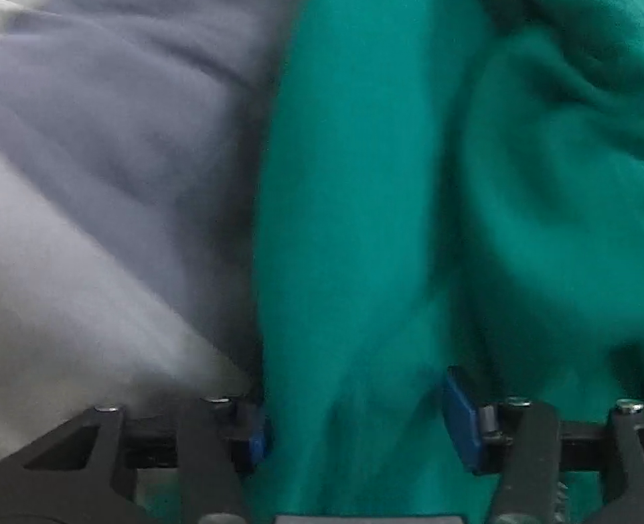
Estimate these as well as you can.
How far do you reckon the large green garment near [507, 143] is from the spot at [341, 314]? Use inches. Answer in JSON. Answer: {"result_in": 4.2}
Say the depth of the spot at [28, 345]. Use inches. Answer in JSON. Answer: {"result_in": 4.9}
How far off is the spot at [144, 336] from whoever took this picture? Use inches. Answer in JSON. Answer: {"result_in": 5.5}
Tell me how far into the scene the spot at [468, 131] sits, measured from the camera. Use inches. Answer in JSON. Answer: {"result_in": 7.4}
Could you estimate how far the large green garment near [507, 143] is from the camera? Use inches. Answer in JSON. Answer: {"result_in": 7.5}
Distance of the spot at [472, 181] from the lens? Use inches. Answer in JSON. Answer: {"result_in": 7.0}
